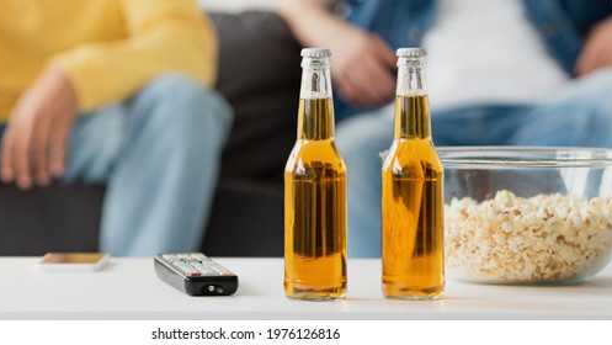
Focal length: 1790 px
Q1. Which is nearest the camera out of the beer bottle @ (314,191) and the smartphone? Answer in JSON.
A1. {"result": "beer bottle"}

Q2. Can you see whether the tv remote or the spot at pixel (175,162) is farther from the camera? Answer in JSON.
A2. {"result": "spot at pixel (175,162)"}

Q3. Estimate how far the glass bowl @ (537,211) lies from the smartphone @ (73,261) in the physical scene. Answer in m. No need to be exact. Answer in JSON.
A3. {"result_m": 0.5}

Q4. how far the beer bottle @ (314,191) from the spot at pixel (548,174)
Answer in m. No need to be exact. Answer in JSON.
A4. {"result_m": 0.3}

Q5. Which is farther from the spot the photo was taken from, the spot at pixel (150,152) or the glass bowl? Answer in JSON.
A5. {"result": "spot at pixel (150,152)"}

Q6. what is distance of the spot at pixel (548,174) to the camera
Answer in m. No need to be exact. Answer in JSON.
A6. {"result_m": 1.8}

